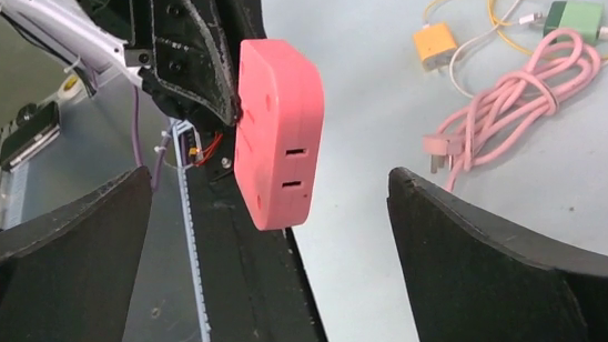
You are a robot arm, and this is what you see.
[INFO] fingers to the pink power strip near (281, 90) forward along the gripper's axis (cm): 1.4
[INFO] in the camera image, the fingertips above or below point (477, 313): above
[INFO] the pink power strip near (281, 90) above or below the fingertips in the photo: above
